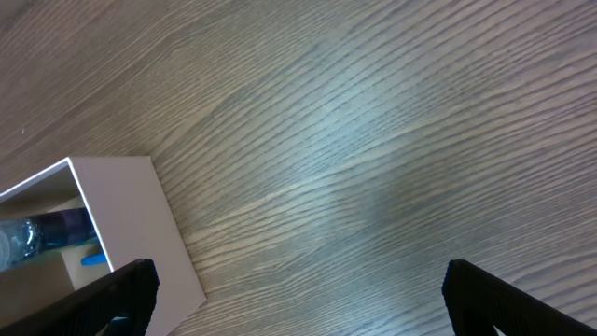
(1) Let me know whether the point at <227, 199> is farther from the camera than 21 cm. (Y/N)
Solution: Y
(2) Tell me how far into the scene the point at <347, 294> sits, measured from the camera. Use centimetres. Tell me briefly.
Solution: Estimated at 31.5 cm.
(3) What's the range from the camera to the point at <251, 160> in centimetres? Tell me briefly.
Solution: Depth: 33.6 cm.
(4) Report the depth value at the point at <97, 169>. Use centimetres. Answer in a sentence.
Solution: It's 28.8 cm away.
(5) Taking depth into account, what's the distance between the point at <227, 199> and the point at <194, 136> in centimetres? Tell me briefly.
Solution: roughly 8.3 cm
